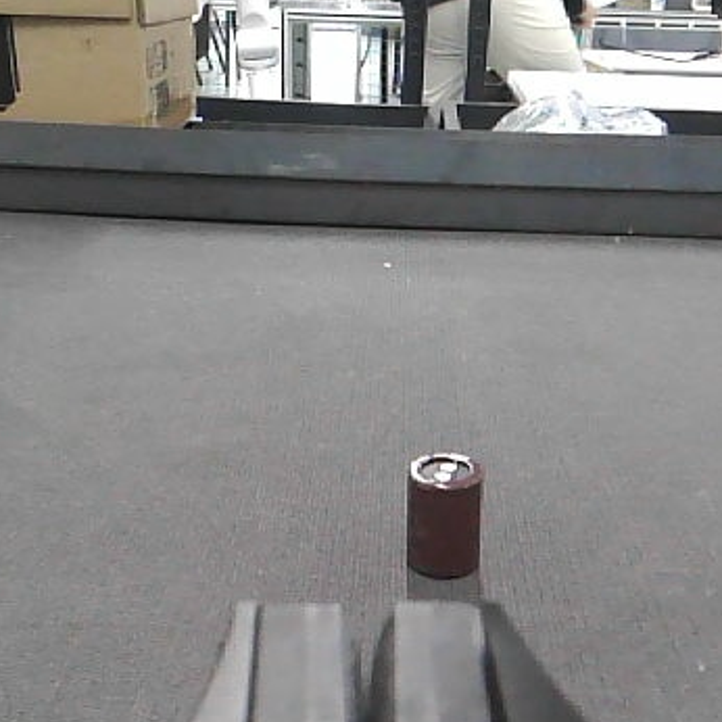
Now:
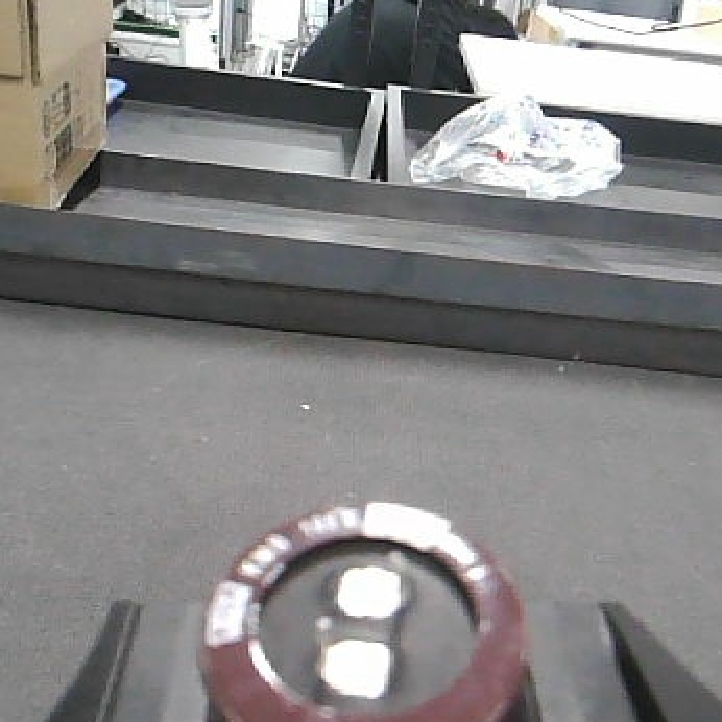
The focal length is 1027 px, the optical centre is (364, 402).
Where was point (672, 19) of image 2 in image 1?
[714, 50]
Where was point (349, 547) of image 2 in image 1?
moved
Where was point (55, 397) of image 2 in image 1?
[171, 264]
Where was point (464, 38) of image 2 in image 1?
[512, 73]
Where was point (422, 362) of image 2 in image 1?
[489, 239]
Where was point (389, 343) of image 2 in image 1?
[458, 230]
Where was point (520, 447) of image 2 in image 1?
[582, 281]
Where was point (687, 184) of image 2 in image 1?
out of view
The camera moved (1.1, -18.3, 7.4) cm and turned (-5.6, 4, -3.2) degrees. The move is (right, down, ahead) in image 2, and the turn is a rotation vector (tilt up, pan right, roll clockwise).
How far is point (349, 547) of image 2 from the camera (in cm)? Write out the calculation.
In image 1: it moved, so can't triangulate
Depth: about 10.5 cm
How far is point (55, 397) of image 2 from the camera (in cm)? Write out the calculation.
In image 1: (171, 264)
Lens distortion: small
Corrected for the turn = (171, 264) rotated by (5.6, -4, 3.2) degrees = (102, 144)
Shift in y = 144 - 397 = -253 px
Pixels from centre = 144 - 402 = -258 px
Depth = (focal length * move down - pixels from centre * move ahead) / shift = (1027 * (-18.3) - (-258) * 7.4) / (-253) = (-18794.1 - (-1909.2)) / (-253) = -16884.9 / (-253) = 66.7 cm
